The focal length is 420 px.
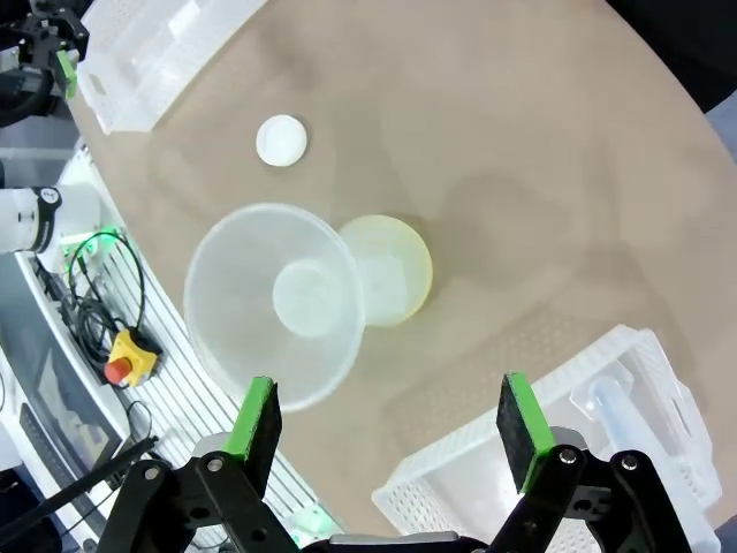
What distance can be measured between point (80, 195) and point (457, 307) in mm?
699

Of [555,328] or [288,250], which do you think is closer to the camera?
[288,250]

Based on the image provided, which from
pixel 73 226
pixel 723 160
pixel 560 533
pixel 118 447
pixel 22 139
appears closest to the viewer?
pixel 723 160

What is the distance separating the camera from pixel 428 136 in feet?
1.216

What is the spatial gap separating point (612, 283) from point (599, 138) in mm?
134

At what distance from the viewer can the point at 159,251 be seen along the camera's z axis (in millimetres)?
479

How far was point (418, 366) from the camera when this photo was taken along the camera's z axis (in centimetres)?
40.5

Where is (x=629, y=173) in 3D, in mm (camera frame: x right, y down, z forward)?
(236, -101, 323)

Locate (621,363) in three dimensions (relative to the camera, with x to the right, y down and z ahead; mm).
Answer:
(241, 77, 348)

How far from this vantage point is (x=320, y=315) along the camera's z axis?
241 mm

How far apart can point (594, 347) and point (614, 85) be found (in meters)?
0.245

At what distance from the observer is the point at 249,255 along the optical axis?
22.0 cm

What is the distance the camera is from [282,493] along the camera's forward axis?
0.653 metres

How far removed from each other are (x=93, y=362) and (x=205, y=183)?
0.545 m

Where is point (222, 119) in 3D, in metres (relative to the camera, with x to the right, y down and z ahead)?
(-0.169, -0.187, 0.429)

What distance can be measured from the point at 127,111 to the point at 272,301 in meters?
0.332

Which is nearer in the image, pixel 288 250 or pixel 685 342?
pixel 288 250

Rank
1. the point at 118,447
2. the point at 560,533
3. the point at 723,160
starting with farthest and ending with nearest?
the point at 118,447 → the point at 560,533 → the point at 723,160

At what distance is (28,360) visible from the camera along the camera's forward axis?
771mm

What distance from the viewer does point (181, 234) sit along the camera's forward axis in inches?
18.34

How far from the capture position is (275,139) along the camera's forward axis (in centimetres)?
40.6

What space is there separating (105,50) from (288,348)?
551 millimetres

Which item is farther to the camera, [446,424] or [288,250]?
[446,424]
